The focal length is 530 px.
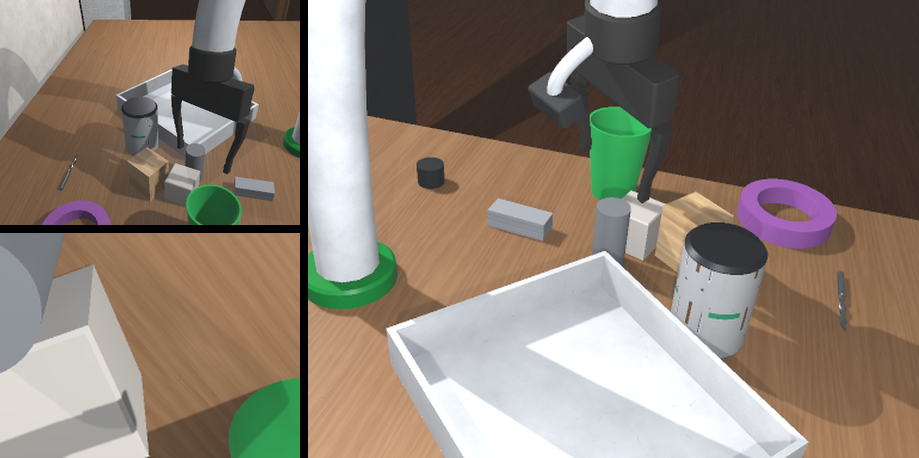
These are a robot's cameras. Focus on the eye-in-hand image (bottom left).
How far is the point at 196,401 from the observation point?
0.217 m

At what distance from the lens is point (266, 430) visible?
7.61 inches

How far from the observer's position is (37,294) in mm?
112

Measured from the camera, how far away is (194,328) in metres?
0.200

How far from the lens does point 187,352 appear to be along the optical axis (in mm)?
205

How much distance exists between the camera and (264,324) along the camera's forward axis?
0.202m

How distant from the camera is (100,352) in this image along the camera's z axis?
14.8cm

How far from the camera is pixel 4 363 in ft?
0.392
